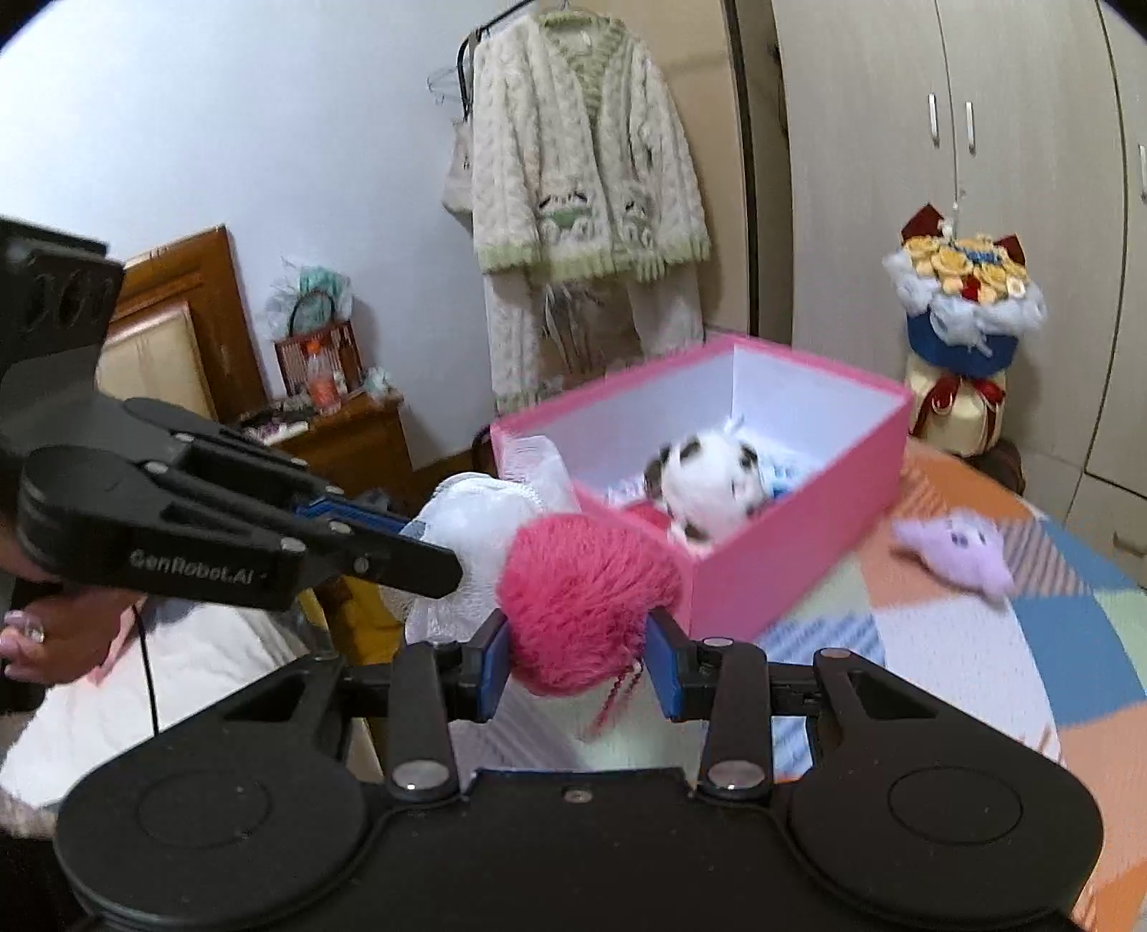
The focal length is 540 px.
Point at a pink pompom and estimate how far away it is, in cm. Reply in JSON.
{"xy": [579, 587], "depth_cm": 14.2}
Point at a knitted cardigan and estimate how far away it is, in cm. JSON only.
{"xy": [583, 166], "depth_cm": 97.7}
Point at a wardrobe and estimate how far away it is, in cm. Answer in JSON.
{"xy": [914, 117], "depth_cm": 64.3}
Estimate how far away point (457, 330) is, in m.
1.662
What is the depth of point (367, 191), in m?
1.283
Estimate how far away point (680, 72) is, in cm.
101.0
